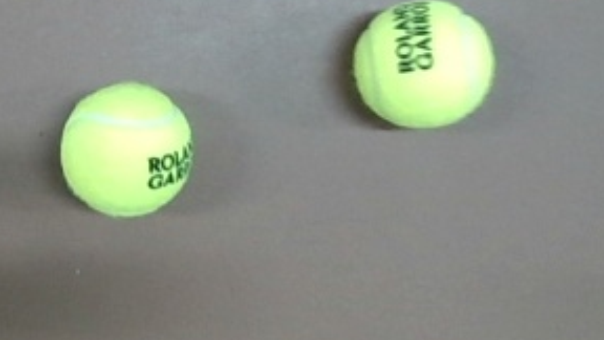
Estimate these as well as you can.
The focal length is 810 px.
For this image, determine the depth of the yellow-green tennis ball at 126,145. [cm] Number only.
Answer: 38.8
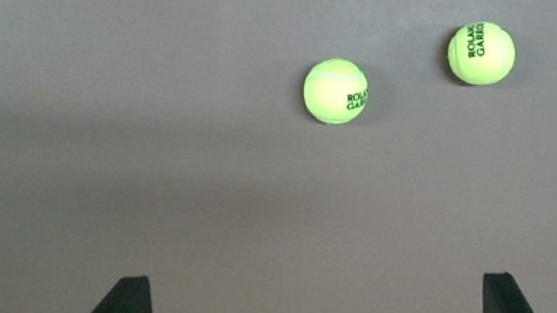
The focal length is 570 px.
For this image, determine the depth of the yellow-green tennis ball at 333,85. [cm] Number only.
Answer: 56.6
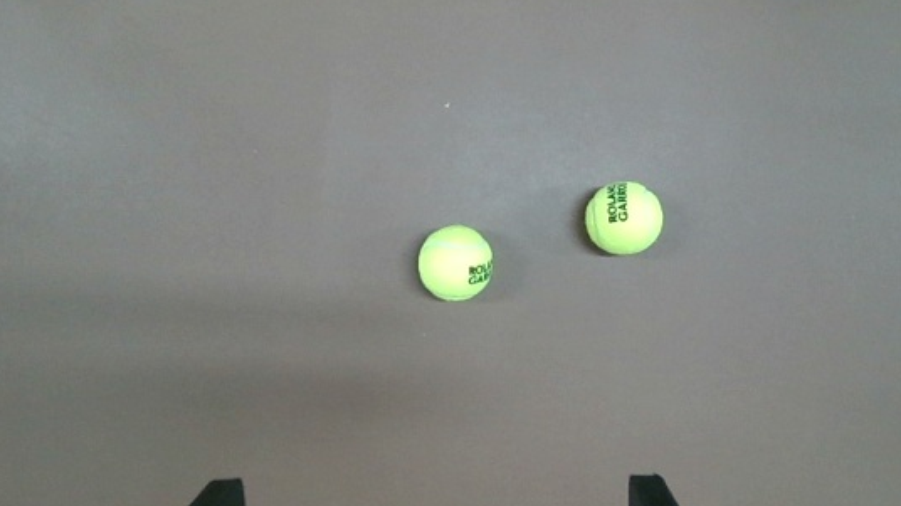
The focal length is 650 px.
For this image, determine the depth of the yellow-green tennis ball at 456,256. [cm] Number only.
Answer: 56.5
